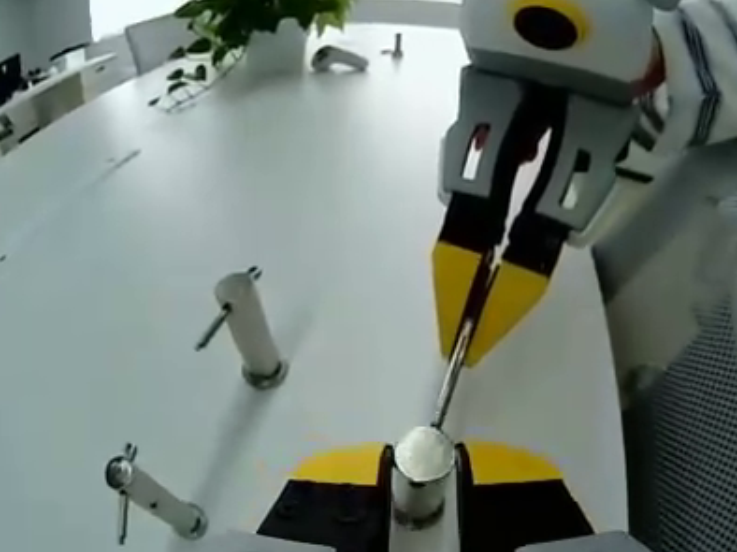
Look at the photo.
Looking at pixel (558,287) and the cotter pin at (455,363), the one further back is pixel (558,287).
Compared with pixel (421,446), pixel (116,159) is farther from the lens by 13.8 inches.
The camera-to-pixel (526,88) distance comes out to 5.8 inches.
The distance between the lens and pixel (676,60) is 5.7 inches.
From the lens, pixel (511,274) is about 5.7 inches away.
